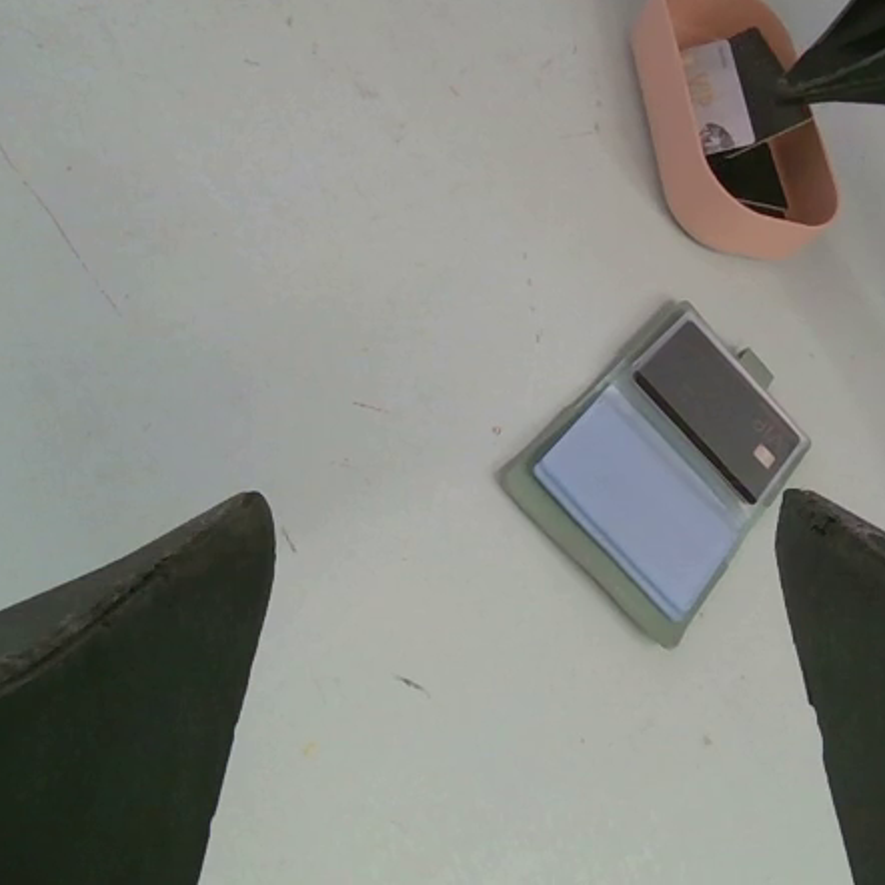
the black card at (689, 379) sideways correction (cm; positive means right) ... 8.1
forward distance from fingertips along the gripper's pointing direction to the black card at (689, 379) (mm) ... 204
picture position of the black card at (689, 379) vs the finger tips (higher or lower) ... higher
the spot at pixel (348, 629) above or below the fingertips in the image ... below
